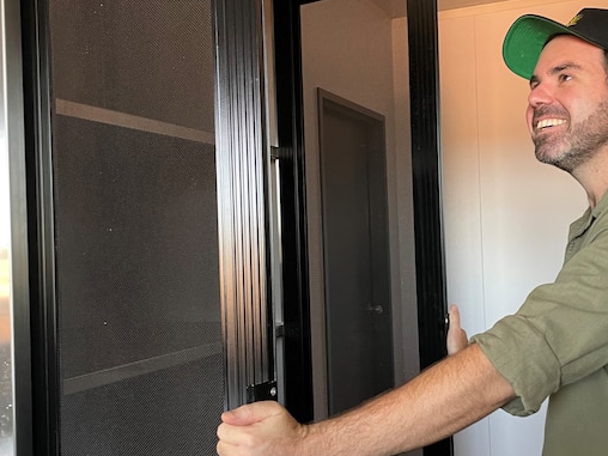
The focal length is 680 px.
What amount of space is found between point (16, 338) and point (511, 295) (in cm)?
302

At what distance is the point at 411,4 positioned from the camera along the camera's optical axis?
2.10 meters

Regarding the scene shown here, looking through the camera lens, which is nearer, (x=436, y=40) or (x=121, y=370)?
(x=121, y=370)

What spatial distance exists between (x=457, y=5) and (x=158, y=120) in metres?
3.12

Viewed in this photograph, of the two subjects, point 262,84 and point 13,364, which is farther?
point 13,364

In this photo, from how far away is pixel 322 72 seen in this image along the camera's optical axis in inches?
93.7

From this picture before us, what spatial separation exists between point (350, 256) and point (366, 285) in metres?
0.12

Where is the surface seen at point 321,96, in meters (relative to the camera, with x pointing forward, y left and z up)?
(2.38, -0.06, 0.46)

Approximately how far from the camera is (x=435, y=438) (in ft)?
2.63

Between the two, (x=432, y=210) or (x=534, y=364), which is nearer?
(x=534, y=364)

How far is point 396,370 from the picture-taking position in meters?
2.23

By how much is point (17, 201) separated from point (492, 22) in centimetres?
320

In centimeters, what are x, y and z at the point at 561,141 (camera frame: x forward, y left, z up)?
(112, -43, 14)

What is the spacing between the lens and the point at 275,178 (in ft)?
7.82

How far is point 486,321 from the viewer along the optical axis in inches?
148

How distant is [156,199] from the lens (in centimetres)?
107

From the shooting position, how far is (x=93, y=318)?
1140 millimetres

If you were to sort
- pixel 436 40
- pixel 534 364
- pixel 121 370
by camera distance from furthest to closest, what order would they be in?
pixel 436 40 → pixel 121 370 → pixel 534 364

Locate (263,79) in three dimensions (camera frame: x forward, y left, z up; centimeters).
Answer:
(92, 5, 20)

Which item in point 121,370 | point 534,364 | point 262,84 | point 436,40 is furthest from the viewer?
point 436,40

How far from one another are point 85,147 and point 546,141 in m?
0.77

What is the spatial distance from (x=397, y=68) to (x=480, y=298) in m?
1.97

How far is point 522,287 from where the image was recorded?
3.69 metres
